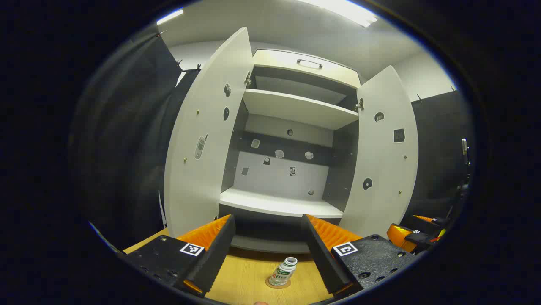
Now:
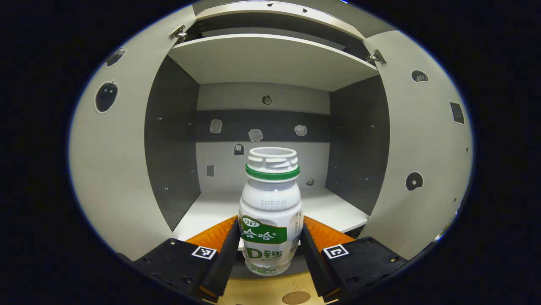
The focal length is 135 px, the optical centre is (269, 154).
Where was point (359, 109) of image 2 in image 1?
[347, 143]
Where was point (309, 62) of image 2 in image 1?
[317, 112]
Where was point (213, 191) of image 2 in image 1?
[242, 185]
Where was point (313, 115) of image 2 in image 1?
[318, 146]
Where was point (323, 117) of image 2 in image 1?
[325, 148]
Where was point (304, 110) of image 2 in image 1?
[313, 142]
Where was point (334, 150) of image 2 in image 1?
[331, 172]
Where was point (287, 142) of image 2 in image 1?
[299, 162]
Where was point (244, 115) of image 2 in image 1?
[275, 140]
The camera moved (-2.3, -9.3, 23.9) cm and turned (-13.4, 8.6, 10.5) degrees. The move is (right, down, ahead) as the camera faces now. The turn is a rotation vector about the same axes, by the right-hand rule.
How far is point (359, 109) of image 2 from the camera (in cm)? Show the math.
Same point in image 1: (347, 143)
Lens distortion: too large to triangulate
Estimated depth: about 31.7 cm
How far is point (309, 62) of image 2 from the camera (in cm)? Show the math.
Same point in image 1: (317, 112)
Lens distortion: too large to triangulate
Estimated depth: about 25.9 cm
